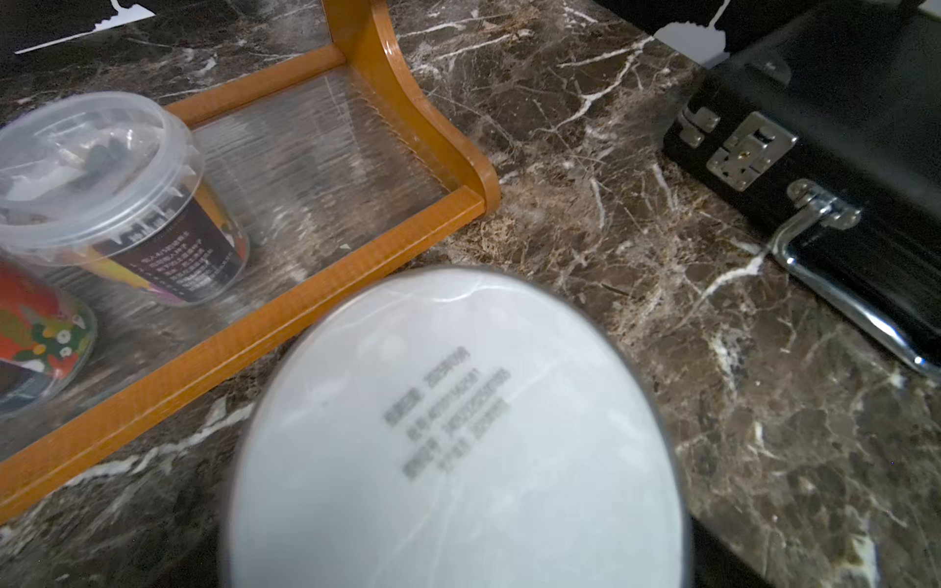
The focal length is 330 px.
Centering the tool tip on the black latched case at pixel 814,153 calls for a sideways translation of 7.6 inches to the right.
Along where the gripper points, the separation between its tips and the black latched case at pixel 814,153 is 5.1 inches.
